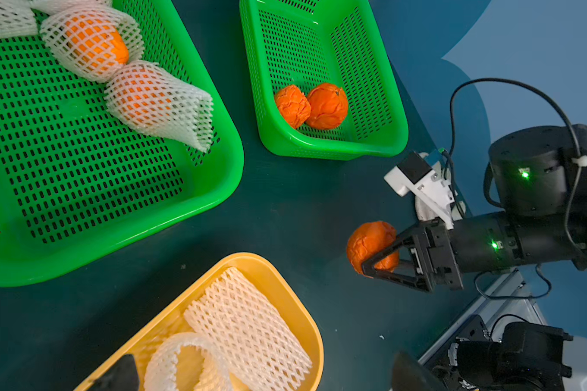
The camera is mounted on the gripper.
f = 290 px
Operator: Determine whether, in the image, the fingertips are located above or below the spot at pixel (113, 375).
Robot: above
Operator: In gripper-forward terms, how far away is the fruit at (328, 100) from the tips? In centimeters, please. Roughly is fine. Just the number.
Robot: 41
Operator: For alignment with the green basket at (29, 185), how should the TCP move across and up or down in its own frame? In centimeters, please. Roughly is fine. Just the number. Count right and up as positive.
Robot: -25, -5
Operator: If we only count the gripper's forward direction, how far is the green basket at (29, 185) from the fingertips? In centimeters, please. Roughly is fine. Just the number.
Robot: 21
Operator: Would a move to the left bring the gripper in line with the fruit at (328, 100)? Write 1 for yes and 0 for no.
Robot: 0
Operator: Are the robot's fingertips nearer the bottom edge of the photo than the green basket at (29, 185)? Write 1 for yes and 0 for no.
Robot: 1
